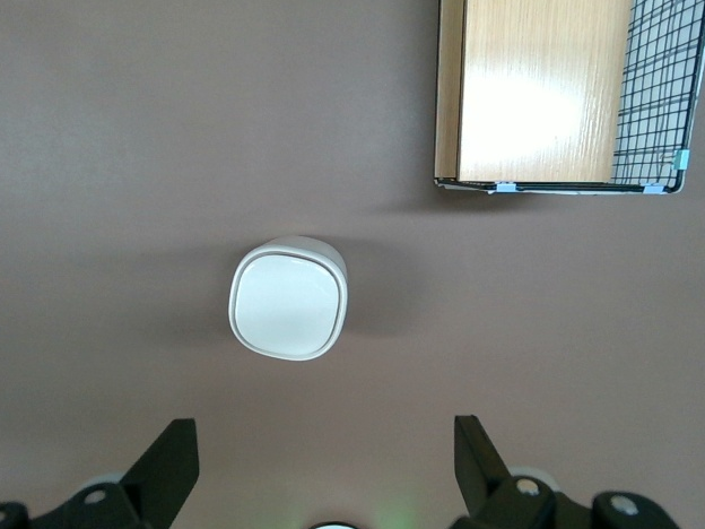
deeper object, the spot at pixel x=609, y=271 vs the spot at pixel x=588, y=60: the spot at pixel x=609, y=271
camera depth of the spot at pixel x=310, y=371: 66 cm
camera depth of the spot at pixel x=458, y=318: 63 cm
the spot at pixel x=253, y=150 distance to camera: 59 cm
